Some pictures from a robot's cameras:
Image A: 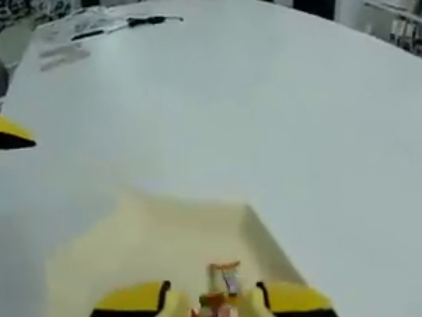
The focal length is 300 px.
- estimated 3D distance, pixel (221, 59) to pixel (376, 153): 42.0 centimetres
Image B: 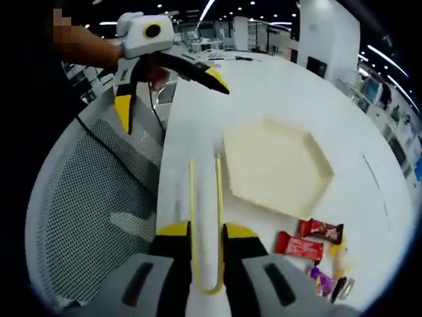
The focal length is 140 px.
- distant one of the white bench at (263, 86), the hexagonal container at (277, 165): the white bench
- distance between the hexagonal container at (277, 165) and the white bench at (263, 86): 40.3 centimetres
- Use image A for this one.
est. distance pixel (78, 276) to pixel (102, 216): 8.6 centimetres
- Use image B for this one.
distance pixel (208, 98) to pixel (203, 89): 7.7 centimetres
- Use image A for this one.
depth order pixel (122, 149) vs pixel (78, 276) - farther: pixel (122, 149)
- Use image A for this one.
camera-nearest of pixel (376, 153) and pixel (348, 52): pixel (376, 153)
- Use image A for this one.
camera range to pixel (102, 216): 30.4 centimetres
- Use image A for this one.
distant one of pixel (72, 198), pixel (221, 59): pixel (221, 59)
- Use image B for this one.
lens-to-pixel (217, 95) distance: 41.2 centimetres
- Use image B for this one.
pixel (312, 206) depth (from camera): 15.2 centimetres
